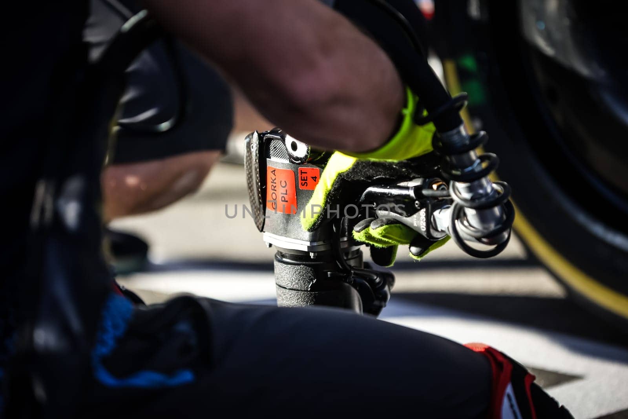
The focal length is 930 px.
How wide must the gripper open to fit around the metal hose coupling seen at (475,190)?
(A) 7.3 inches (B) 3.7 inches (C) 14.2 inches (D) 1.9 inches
(D)

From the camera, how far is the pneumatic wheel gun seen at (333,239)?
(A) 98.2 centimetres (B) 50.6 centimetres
(A)

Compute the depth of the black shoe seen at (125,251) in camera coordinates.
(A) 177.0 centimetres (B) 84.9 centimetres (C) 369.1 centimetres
(A)

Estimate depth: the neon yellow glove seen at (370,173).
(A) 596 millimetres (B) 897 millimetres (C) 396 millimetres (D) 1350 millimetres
(B)

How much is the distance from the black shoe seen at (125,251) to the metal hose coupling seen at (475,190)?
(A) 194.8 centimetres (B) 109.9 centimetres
(B)

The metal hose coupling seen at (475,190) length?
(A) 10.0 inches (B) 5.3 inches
(B)

